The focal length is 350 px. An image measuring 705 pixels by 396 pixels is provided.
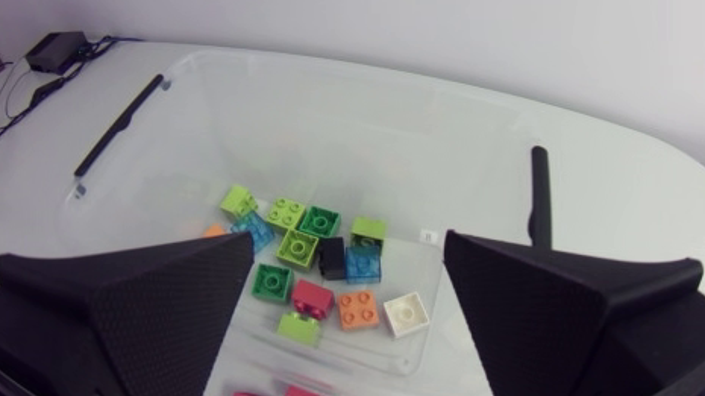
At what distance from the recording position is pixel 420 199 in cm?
29.3

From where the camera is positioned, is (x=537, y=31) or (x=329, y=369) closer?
(x=329, y=369)

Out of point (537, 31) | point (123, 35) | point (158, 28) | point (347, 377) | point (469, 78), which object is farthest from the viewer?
point (123, 35)

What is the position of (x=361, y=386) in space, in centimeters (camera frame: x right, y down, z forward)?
(0.8, 16.7, 27.2)

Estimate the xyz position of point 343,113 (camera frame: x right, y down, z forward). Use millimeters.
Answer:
(-7, -63, 250)

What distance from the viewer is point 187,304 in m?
0.067

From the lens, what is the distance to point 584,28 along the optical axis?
0.351 metres

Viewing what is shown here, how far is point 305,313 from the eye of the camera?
0.971ft

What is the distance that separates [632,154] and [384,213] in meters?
0.413

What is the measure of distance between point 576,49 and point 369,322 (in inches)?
17.58

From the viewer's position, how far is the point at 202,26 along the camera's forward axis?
1.820 feet

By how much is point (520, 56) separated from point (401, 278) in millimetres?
356

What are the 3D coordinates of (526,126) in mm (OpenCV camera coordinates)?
(110, -42, 194)

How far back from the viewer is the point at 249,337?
29.7 cm

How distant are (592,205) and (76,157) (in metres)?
0.755

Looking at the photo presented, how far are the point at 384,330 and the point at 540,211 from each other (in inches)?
7.63

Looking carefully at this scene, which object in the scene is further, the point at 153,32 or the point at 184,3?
the point at 153,32

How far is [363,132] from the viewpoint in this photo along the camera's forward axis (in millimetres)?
257

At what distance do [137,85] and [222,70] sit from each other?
1.335 ft

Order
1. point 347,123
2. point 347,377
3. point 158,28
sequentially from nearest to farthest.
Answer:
point 347,123
point 347,377
point 158,28

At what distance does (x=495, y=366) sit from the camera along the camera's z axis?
0.076 metres

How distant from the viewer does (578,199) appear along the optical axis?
0.364m

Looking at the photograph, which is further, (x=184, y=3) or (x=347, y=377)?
(x=184, y=3)
